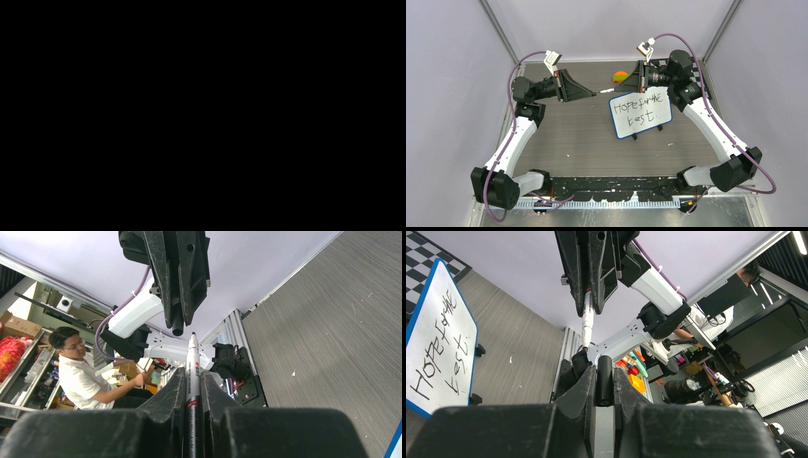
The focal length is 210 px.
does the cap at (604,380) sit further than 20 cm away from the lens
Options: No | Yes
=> No
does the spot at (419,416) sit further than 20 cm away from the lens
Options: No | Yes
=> Yes
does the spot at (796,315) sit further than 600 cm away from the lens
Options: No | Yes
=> No
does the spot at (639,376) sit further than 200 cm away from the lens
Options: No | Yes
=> No
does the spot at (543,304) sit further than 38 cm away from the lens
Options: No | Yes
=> Yes
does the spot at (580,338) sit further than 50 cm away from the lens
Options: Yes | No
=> Yes
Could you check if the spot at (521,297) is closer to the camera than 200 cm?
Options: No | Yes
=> Yes
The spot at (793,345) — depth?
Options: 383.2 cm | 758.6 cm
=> 383.2 cm
